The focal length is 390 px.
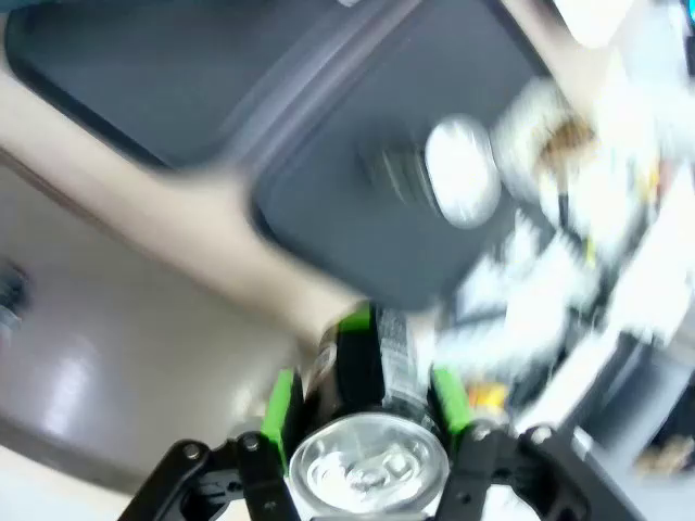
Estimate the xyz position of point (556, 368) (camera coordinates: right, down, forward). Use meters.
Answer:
(0.483, 0.237, 0.800)

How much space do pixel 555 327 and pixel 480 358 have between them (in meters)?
0.226

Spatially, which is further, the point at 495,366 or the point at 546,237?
the point at 495,366

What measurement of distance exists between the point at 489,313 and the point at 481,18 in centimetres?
49.8

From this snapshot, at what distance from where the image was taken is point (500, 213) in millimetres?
408

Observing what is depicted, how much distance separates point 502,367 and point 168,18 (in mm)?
794

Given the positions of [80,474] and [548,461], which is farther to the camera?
[80,474]

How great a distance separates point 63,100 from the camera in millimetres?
220

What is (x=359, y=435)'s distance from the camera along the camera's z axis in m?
0.103

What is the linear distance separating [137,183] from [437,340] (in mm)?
529

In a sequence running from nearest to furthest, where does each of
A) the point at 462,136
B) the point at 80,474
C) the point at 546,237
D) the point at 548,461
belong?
the point at 548,461, the point at 462,136, the point at 80,474, the point at 546,237

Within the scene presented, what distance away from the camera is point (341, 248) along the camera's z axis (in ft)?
1.154

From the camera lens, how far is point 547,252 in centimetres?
69.5

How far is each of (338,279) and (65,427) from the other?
32.4 centimetres

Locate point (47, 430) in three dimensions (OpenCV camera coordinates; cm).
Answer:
(-31.1, 17.1, 29.7)

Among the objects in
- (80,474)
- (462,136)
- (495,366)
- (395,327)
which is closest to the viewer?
(395,327)

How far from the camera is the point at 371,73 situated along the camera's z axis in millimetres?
304

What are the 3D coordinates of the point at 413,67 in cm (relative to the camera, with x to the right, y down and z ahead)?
(5.8, -17.5, 31.4)

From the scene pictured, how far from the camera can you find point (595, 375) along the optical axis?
855 millimetres

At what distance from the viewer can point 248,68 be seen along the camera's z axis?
26.8 cm

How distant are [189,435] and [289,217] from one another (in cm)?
25.1

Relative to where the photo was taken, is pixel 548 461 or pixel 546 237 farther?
pixel 546 237

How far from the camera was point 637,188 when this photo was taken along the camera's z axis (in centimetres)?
76.7
